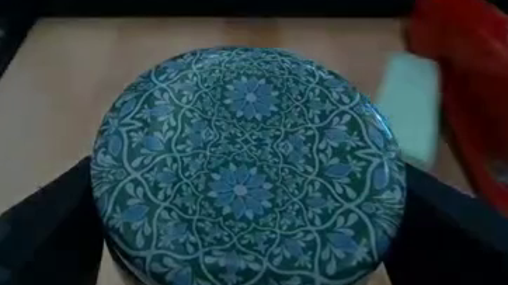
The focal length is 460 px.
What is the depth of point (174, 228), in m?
0.08
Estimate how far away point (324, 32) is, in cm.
34.9
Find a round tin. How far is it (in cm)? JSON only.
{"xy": [246, 176], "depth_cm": 8.2}
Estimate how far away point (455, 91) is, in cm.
26.5
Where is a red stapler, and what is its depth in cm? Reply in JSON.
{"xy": [498, 113], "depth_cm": 22.3}
